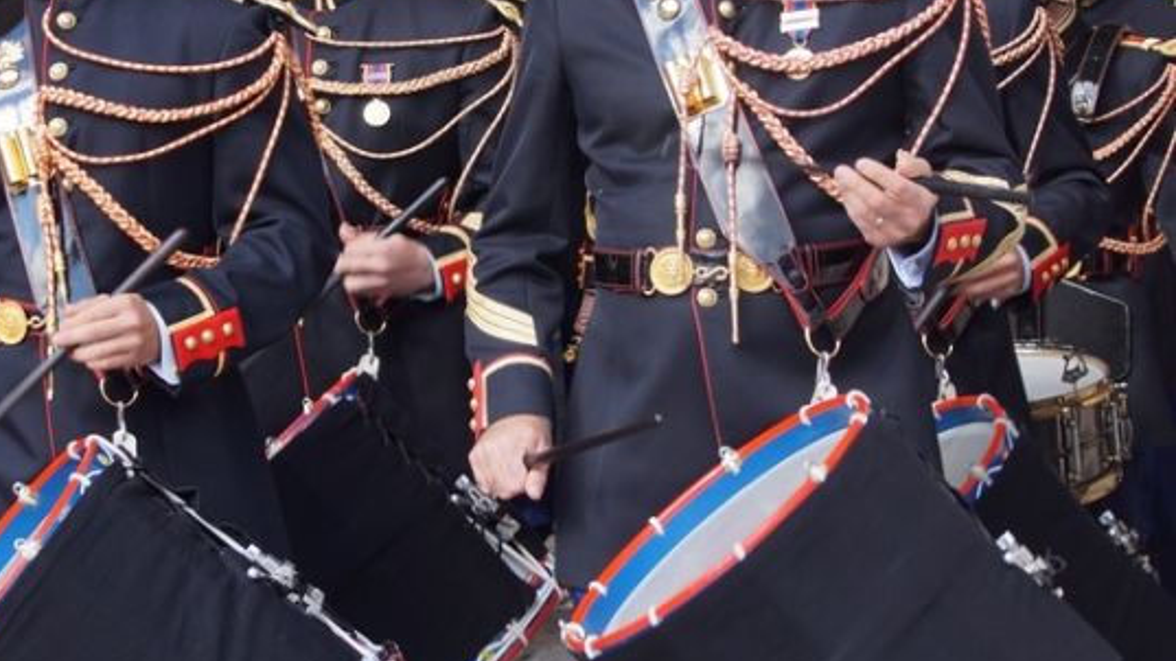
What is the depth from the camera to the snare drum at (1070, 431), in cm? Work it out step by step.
Edges: (1064, 347), (1099, 503)
Physical span across the view ≈ 33.3 cm
Apparent span = √((1099 − 1064)² + (503 − 347)²) = 160 px
Focal length ≈ 3320 px
Distance = focal length × physical span ÷ apparent span = 3320 × 33.3 ÷ 160 = 691.0 cm
